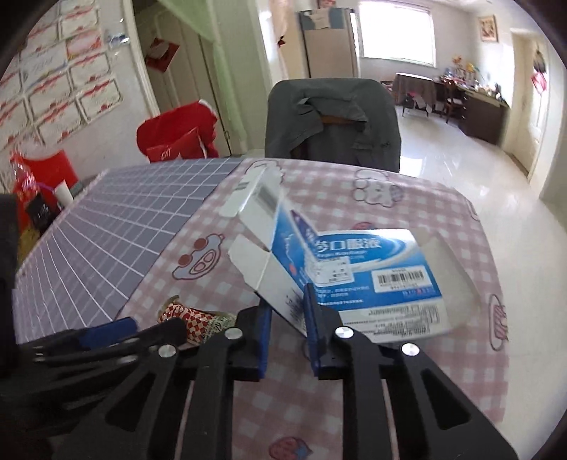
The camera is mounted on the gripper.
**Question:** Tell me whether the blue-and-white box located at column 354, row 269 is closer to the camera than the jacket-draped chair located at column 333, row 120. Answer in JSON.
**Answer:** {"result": true}

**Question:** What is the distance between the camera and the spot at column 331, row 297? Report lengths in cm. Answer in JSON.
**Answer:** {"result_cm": 15}

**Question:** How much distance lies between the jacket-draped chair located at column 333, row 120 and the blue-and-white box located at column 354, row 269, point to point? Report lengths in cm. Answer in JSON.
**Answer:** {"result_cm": 76}

